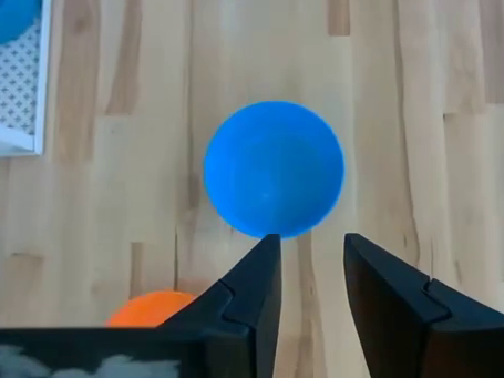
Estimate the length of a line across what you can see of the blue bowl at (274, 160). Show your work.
Physical span ≈ 12.4 cm
Edges: (204, 169), (343, 169)
Span in pixels = 343 - 204 = 139 px
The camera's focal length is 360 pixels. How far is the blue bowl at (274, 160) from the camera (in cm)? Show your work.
Depth = focal length · physical span / span in pixels = 360 · 12.4 / 139 = 32.1 cm
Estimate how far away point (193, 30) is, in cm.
37.7
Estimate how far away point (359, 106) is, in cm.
36.0
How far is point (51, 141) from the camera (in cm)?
36.8
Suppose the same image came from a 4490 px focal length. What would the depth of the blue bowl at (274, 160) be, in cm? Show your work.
Depth = focal length · physical span / span in pixels = 4490 · 12.4 / 139 = 400.5 cm
